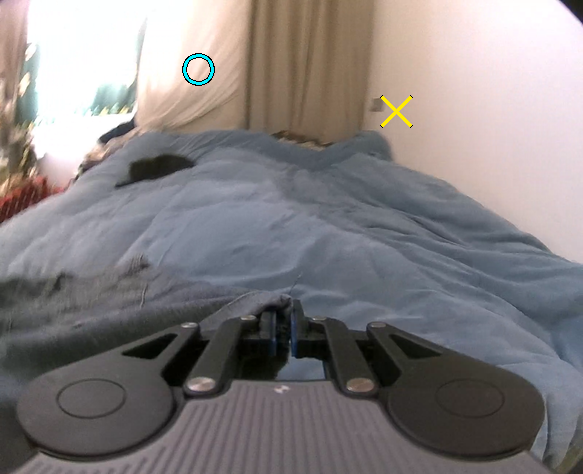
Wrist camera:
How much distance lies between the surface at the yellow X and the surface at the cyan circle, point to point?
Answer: Roughly 1.357 meters.
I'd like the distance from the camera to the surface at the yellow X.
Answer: 1.229 meters, roughly.
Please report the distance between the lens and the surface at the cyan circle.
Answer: Depth: 1.559 meters.
